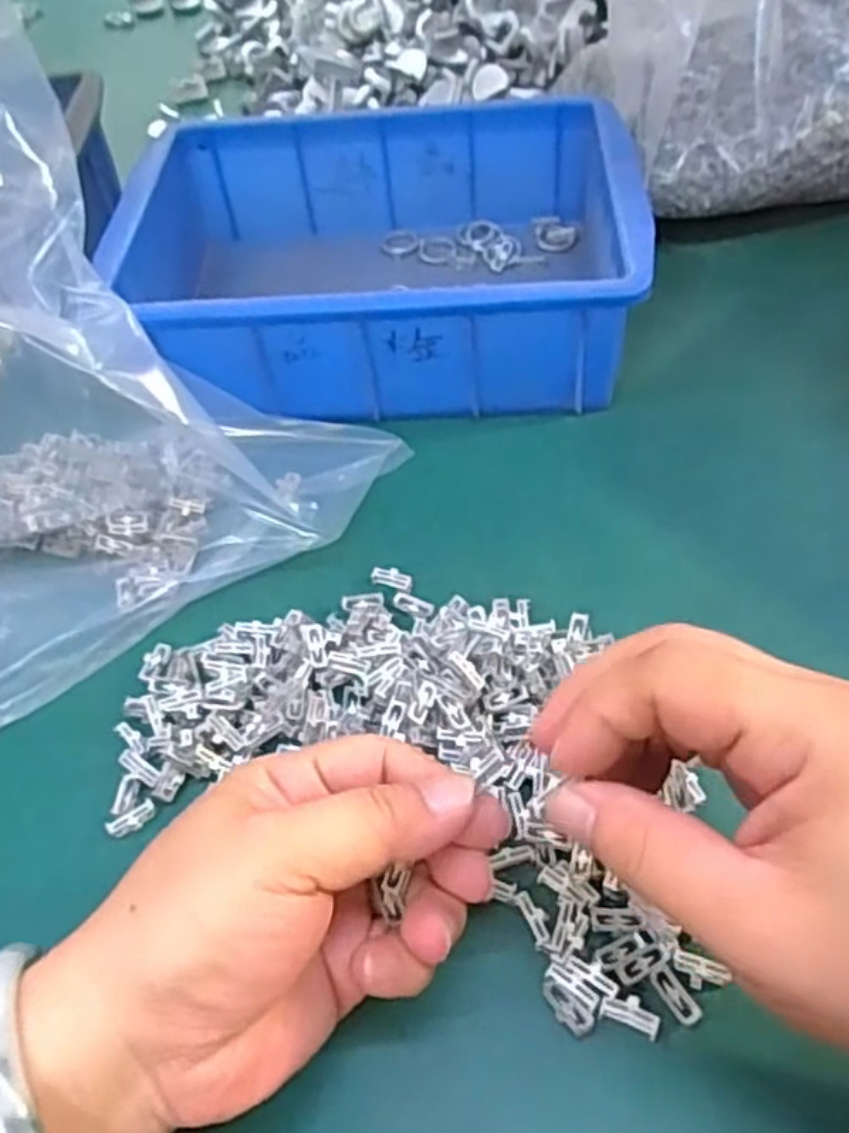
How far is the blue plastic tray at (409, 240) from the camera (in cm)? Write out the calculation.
Opposite edges: (96, 269), (655, 251)
Real size ≈ 27.8 cm
Apparent size = √((655 − 96)² + (269 − 251)²) = 559 px
Focal length ≈ 890 px
Depth = focal length × real size / apparent size = 890 × 27.8 / 559 = 44.3 cm
